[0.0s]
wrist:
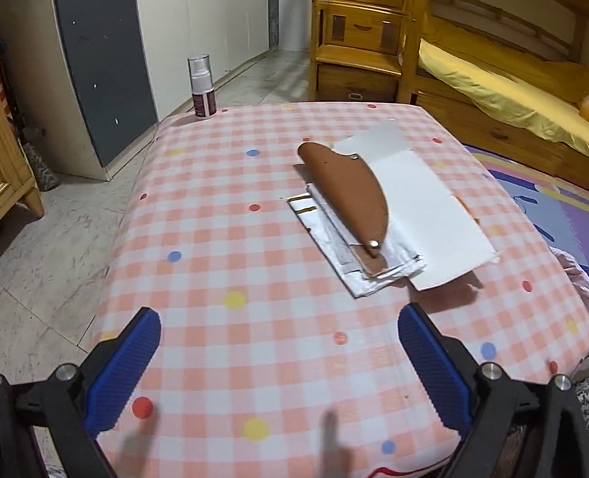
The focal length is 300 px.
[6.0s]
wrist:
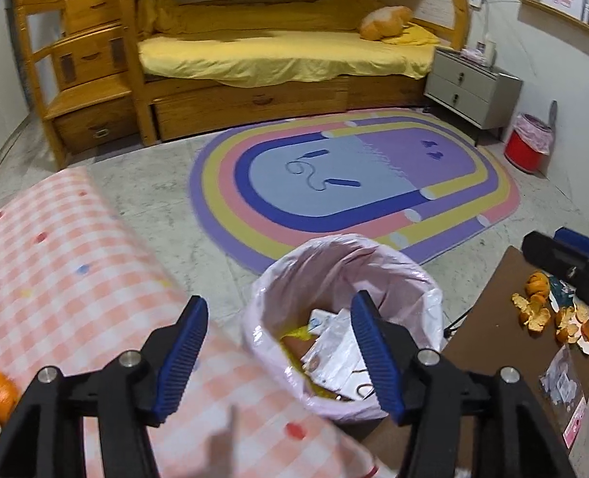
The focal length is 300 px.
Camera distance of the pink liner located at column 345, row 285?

Approx. 497 millimeters.

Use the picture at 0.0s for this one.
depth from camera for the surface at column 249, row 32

Approx. 1721 millimeters.

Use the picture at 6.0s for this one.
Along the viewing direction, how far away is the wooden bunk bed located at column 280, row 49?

Approx. 1103 millimeters.

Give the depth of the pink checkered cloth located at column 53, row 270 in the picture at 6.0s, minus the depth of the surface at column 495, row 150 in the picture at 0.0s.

-995 millimeters.

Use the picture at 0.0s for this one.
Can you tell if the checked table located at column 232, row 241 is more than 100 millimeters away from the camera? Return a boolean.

True

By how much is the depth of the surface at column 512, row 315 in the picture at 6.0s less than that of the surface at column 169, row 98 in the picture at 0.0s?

853 millimeters.

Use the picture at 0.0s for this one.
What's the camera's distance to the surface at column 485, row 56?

Approx. 1532 millimeters.

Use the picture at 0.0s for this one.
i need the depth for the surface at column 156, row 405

Approx. 146 millimeters.

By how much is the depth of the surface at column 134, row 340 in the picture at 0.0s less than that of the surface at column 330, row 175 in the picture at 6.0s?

953 millimeters.

